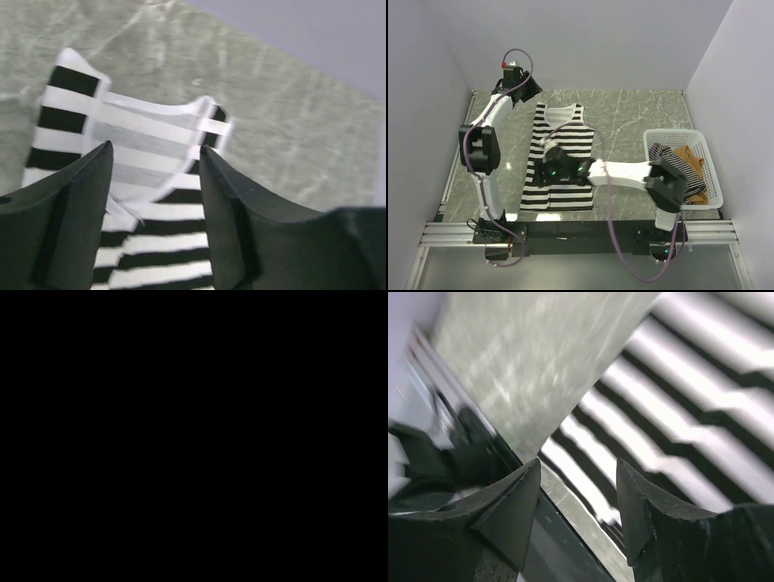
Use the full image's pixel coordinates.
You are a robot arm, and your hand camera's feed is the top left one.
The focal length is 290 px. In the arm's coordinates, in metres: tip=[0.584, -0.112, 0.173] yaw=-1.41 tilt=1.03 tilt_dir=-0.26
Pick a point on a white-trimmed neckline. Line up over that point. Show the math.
White-trimmed neckline: pixel (146, 137)
Spot straight below the gripper: (71, 136)
Error right in the picture ≈ 0.086 m
Error up in the picture ≈ -0.003 m
Picture right, in the arm's axes = (cos(yaw), sin(yaw)) = (cos(-1.41), sin(-1.41)) = (0.160, -0.987)
Picture up, in the arm's axes = (-sin(yaw), cos(yaw)) = (0.987, 0.160)
Move = error right × picture right + error up × picture up = 0.086 × (0.160, -0.987) + (-0.003) × (0.987, 0.160) = (0.011, -0.085) m
Goal = tip + move = (0.584, -0.112) + (0.011, -0.085) = (0.595, -0.197) m
Distance to move = √(0.011² + (-0.085)²) = 0.086 m
Lined up before the move (within 0.02 m)? 0.086 ≥ 0.02, so no
